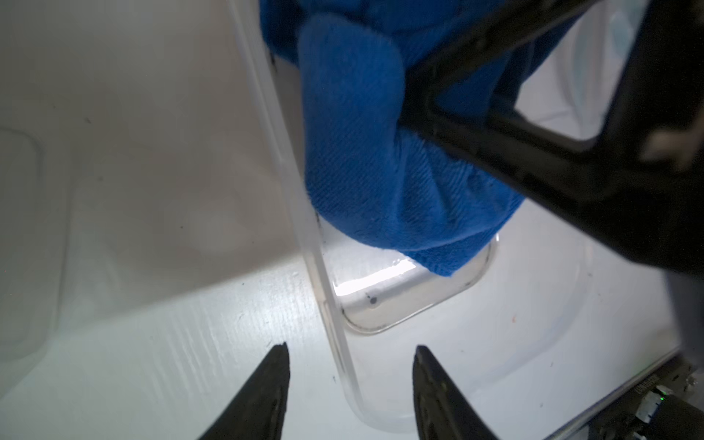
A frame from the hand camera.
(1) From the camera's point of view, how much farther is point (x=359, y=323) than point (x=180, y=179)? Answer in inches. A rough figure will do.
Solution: 2
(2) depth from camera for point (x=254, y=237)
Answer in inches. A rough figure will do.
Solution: 5
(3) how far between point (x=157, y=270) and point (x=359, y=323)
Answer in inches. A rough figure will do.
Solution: 4
